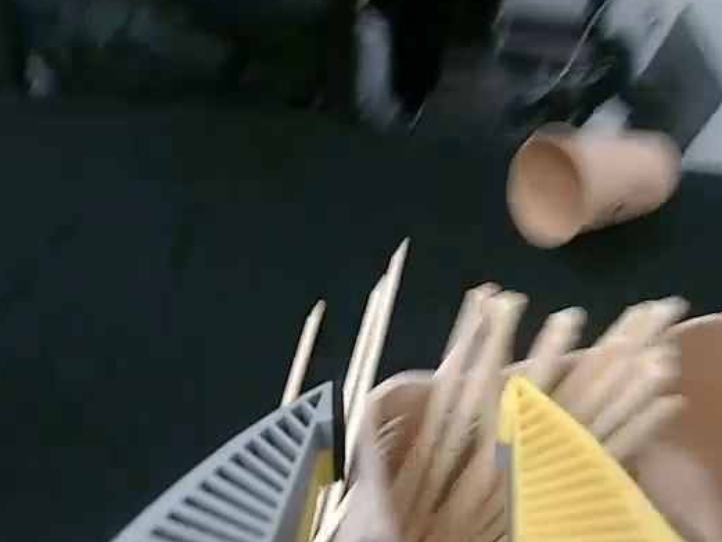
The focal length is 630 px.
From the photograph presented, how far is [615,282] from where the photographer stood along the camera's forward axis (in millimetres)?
409

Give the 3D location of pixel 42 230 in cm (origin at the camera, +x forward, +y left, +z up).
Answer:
(38.7, 19.2, 2.4)

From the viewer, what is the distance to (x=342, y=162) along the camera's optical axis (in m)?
0.439

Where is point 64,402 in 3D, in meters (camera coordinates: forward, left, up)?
(0.330, 0.153, -0.068)

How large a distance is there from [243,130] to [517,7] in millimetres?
1226

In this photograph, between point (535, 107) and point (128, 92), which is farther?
point (535, 107)

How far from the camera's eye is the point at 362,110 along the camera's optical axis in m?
0.806

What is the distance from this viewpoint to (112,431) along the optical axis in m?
0.324

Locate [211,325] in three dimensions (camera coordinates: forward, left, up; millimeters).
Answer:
(363, 86, -31)

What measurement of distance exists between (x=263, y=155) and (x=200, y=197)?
0.055 m

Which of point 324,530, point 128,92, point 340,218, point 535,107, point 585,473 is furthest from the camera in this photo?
point 535,107

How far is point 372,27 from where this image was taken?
74.6cm

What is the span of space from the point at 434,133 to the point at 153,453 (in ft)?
0.946

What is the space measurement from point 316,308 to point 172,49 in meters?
0.444

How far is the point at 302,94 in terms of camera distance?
30.09 inches

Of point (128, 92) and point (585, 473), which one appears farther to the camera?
point (128, 92)

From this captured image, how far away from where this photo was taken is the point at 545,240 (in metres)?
0.418

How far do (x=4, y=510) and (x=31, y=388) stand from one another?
0.061 m

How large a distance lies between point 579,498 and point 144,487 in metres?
0.268

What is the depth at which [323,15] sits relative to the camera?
69.8 centimetres

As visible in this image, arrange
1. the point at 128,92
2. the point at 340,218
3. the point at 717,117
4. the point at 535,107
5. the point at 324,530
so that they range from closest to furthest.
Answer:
the point at 324,530
the point at 340,218
the point at 128,92
the point at 717,117
the point at 535,107

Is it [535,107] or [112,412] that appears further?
[535,107]

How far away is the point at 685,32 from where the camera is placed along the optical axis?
44.68 inches
